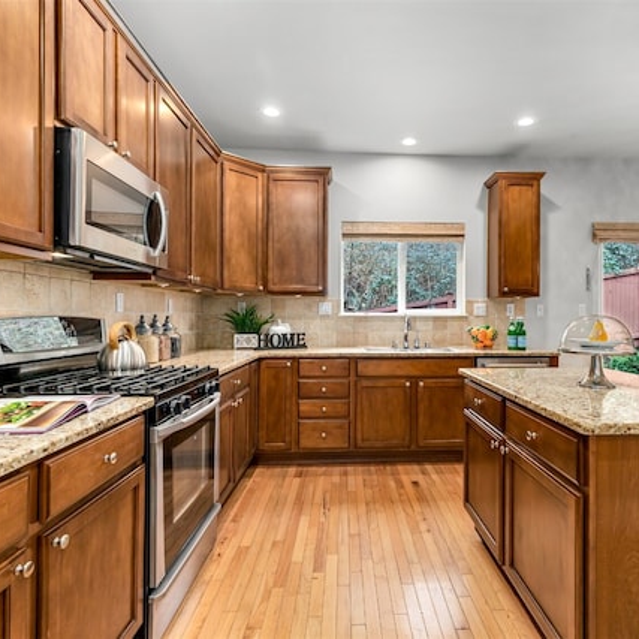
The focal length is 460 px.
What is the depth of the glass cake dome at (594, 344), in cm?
184.2
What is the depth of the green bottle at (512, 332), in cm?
419.9
